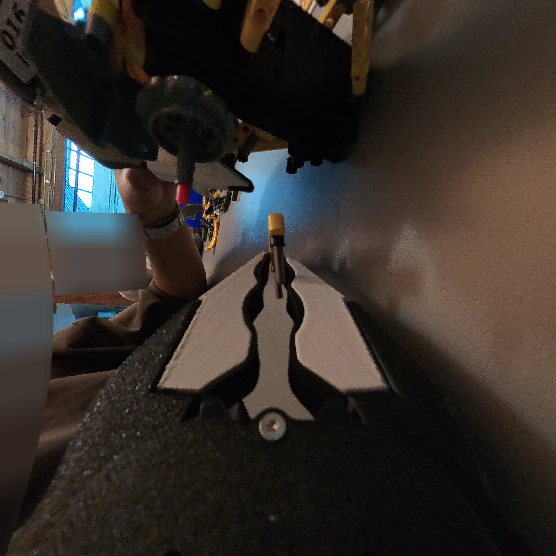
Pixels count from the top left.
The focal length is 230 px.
Q1. Tell me the distance from the viewpoint to point (552, 133).
A1. 6.5 cm

Q2. Find the distance between point (315, 45) and the camera.
A2. 11.1 cm

Q3. Guess how far point (173, 409) is from the lens.
A3. 5.9 cm

Q4. So which is further, point (452, 205) or point (380, 309)?
A4. Point (380, 309)

Q5. Camera-to-point (119, 186) range?
A5. 22.1 cm

Q6. How far does the camera sit from point (494, 480)?
A6. 6.8 cm

Q7. How far apart are point (315, 45) and point (452, 205) in real space, point to point?
A7. 9.9 cm

